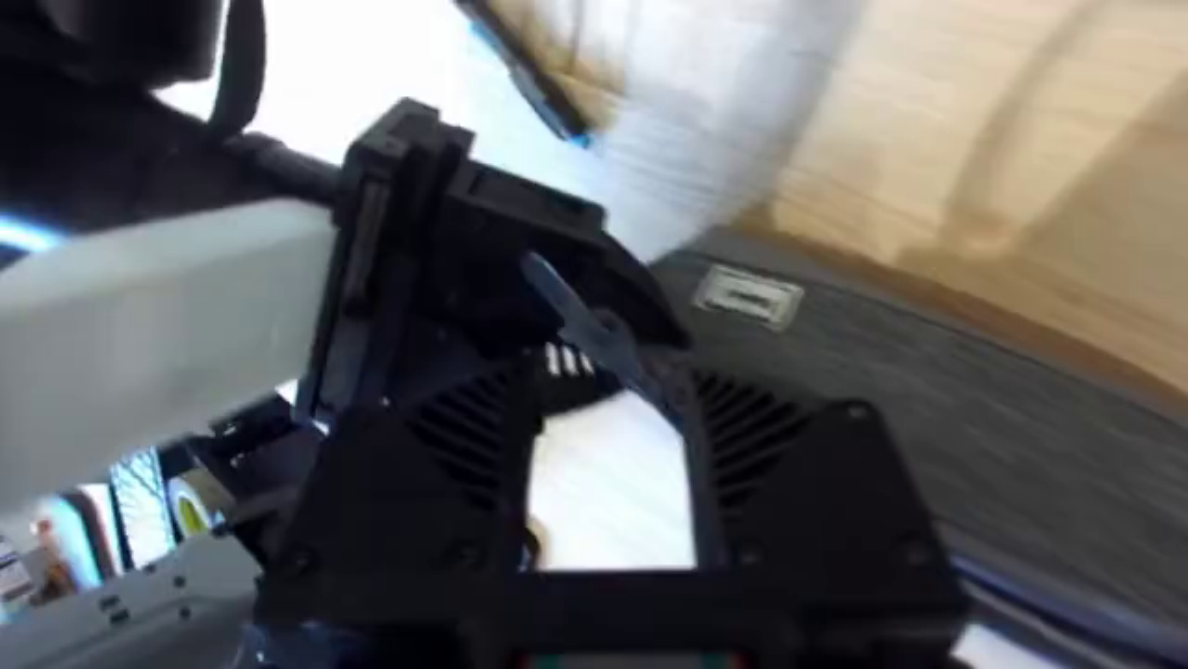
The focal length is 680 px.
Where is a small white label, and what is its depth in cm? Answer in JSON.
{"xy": [736, 290], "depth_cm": 26.9}
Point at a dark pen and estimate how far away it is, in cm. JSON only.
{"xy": [550, 103], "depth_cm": 33.5}
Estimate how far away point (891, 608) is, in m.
0.103
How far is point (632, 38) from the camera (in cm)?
30.7
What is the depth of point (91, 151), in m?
0.184
